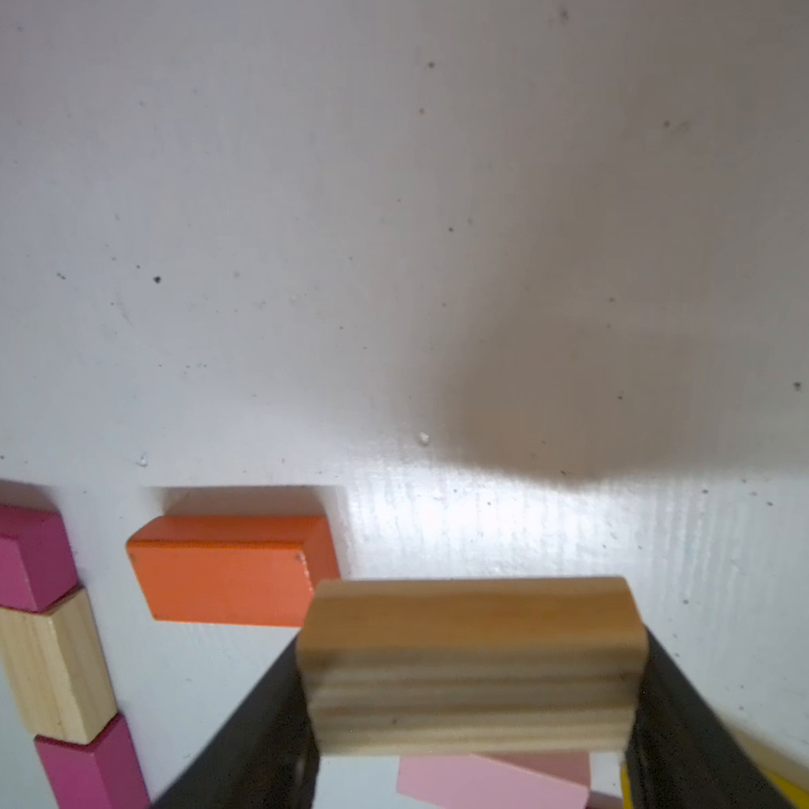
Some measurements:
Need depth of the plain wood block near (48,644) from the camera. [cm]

Approx. 16.3 centimetres

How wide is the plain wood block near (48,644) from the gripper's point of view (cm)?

Approx. 3.7 centimetres

